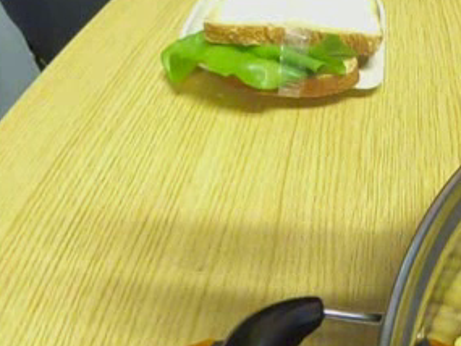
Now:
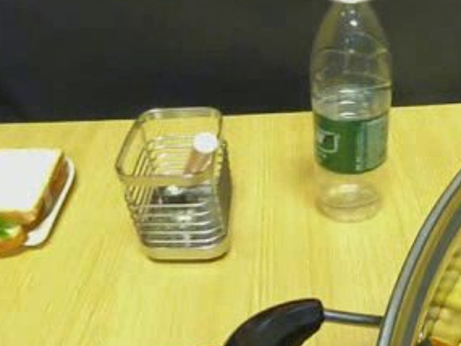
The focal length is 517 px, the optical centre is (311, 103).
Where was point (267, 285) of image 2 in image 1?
out of view
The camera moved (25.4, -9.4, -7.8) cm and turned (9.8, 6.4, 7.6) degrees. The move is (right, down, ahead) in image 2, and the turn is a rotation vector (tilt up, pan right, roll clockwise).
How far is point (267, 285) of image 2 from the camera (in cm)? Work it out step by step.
Same point in image 1: out of view, so can't triangulate
Depth ≈ 37.9 cm
